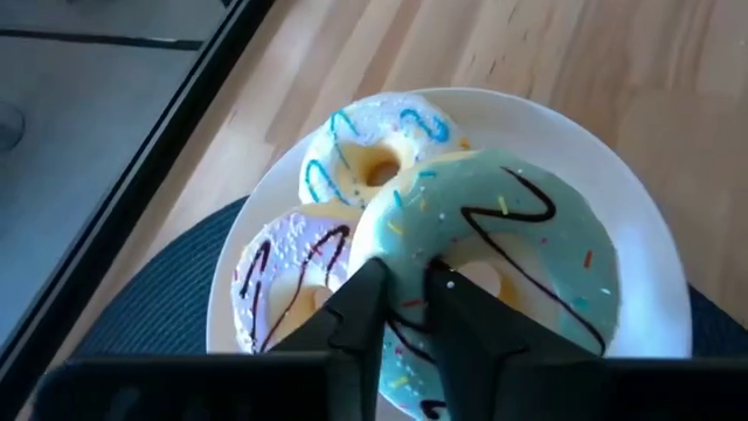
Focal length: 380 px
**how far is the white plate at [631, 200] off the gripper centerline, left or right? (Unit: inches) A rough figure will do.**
3 inches right

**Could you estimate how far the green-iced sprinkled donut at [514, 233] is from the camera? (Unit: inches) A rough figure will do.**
4 inches

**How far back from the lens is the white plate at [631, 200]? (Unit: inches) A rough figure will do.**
6 inches

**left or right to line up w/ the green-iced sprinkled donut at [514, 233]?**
right

